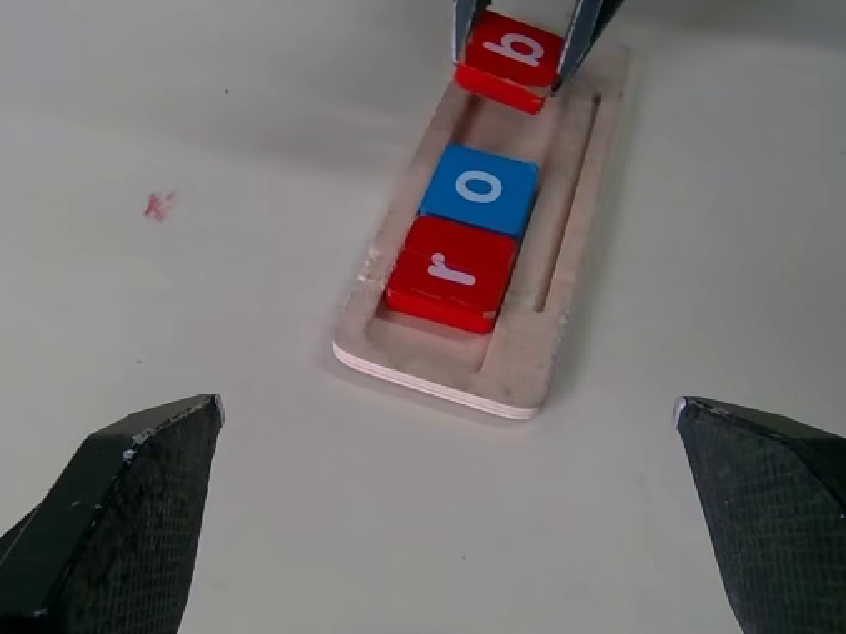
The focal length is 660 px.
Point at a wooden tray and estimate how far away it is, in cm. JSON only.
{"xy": [497, 371], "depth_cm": 17.4}
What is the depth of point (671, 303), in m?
0.193
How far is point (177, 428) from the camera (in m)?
0.083
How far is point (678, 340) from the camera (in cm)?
18.7
